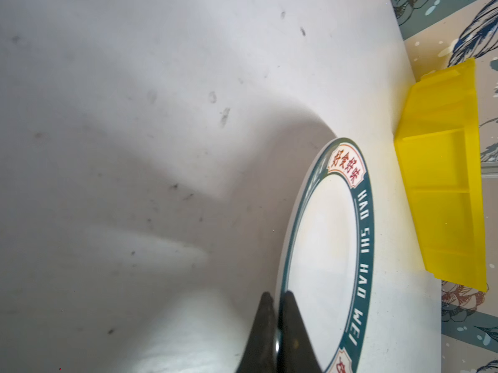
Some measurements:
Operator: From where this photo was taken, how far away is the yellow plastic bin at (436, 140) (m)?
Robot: About 0.296 meters.
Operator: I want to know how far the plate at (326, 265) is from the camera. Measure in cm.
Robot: About 16.8 centimeters.
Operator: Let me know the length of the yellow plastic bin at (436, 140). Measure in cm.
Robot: around 40.5 centimeters
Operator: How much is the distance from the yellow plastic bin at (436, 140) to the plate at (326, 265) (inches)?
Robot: Looks like 10.0 inches.
